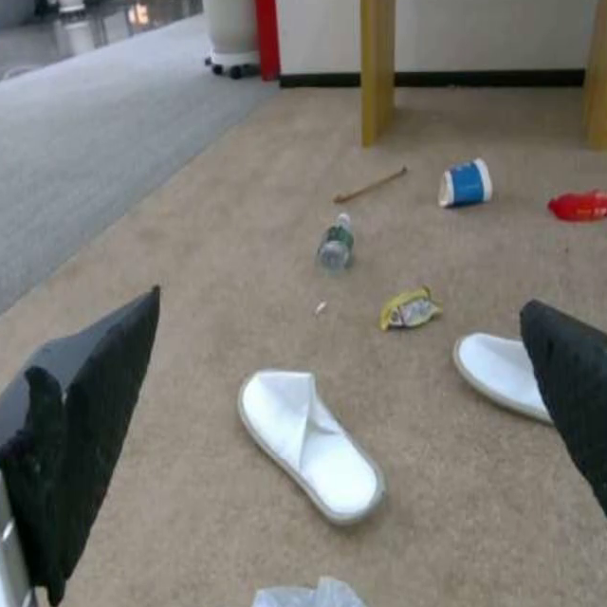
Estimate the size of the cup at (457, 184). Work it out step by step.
Physical size ≈ 12.2 cm
Opposite edges: (440, 188), (490, 178)
Apparent size = √((490 - 440)² + (188 - 178)²) = 51 px
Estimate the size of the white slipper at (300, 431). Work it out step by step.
Physical size ≈ 24.0 cm
Opposite edges: (258, 372), (361, 517)
Apparent size = √((361 - 258)² + (517 - 372)²) = 178 px
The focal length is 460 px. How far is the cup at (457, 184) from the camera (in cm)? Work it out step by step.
Depth = focal length · physical size / apparent size = 460 · 12.2 / 51 = 110.0 cm
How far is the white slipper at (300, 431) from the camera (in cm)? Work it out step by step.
Depth = focal length · physical size / apparent size = 460 · 24.0 / 178 = 62.0 cm
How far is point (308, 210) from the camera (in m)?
1.158
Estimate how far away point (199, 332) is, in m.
0.841
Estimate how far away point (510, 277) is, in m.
0.868
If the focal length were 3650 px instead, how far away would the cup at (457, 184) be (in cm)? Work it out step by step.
Depth = focal length · physical size / apparent size = 3650 · 12.2 / 51 = 873.1 cm
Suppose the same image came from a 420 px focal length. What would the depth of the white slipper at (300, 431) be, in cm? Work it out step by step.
Depth = focal length · physical size / apparent size = 420 · 24.0 / 178 = 56.6 cm
